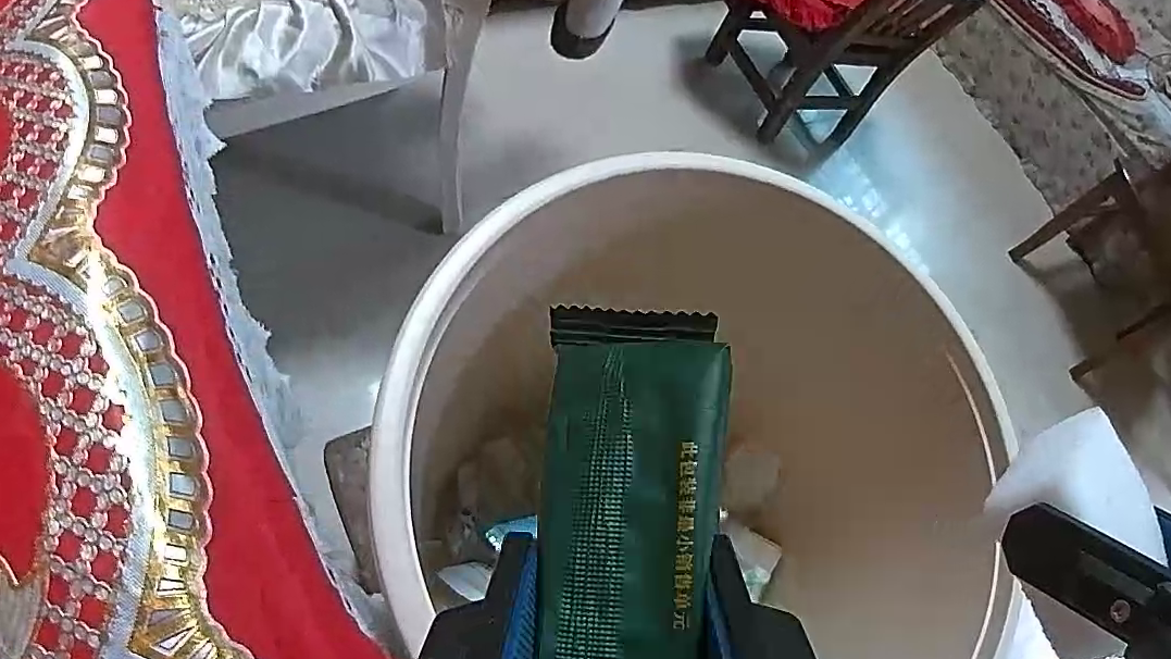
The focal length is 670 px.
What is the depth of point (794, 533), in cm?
40.5
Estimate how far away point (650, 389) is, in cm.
11.3
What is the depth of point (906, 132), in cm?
153.0
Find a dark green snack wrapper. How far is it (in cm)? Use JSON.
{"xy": [645, 385], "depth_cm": 11.3}
